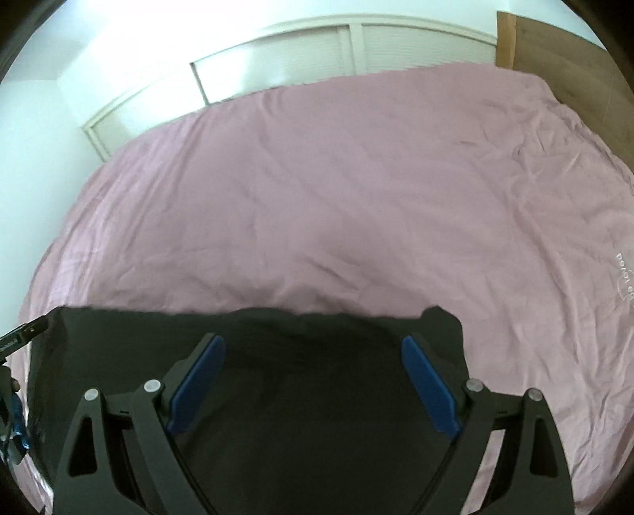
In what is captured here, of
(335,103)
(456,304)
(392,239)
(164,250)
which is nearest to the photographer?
(456,304)

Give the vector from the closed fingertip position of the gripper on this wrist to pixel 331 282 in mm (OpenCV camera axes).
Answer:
(19, -20, 139)

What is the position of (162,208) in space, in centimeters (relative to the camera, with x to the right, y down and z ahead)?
(-28.6, -11.3, 39.2)

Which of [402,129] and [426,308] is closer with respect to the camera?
[426,308]

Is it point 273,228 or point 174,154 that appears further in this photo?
point 174,154

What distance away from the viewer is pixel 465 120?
311 mm

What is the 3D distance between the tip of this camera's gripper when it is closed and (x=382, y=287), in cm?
14.6

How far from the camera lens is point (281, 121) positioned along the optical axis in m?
0.432

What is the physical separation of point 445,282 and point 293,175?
26.5 centimetres

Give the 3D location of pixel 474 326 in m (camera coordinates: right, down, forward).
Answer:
(0.166, 0.061, 0.205)

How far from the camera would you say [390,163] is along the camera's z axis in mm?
333

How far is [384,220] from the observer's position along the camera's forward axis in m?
0.292

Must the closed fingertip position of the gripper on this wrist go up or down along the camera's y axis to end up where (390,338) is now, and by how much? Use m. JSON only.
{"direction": "down", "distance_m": 0.029}

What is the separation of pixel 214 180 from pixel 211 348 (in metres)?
0.372

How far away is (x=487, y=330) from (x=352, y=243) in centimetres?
18.5

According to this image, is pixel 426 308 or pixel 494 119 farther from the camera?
pixel 494 119

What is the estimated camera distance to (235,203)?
356 millimetres

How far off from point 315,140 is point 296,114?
0.353 ft

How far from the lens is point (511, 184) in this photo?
26.2cm

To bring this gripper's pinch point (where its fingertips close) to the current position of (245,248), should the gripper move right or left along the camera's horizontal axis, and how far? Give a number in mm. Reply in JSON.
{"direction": "left", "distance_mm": 90}

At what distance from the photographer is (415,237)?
0.271 metres

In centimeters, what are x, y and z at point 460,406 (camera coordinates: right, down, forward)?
(5.0, 4.7, 6.1)

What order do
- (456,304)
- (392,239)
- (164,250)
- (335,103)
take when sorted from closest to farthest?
(456,304) < (392,239) < (164,250) < (335,103)

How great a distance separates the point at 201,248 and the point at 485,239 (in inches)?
15.18

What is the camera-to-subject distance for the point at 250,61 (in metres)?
0.709

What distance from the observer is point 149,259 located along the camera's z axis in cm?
33.3

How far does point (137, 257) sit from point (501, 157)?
63.3 centimetres
